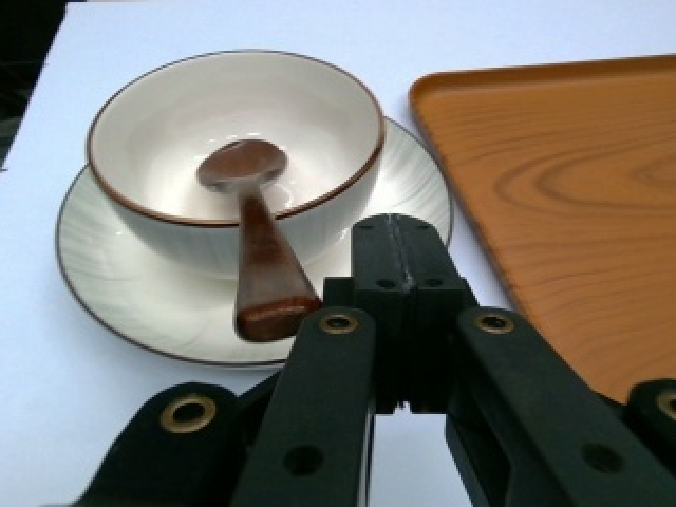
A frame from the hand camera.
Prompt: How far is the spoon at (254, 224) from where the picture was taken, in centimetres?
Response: About 13.1 cm

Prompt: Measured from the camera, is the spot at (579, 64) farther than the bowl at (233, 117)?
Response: Yes

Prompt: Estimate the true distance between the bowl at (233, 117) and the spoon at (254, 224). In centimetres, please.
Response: About 11.8 cm

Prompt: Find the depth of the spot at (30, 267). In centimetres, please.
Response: About 22.6 cm

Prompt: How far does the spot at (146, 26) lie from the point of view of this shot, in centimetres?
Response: About 38.5 cm

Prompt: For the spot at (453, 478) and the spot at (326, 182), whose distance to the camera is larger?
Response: The spot at (326, 182)

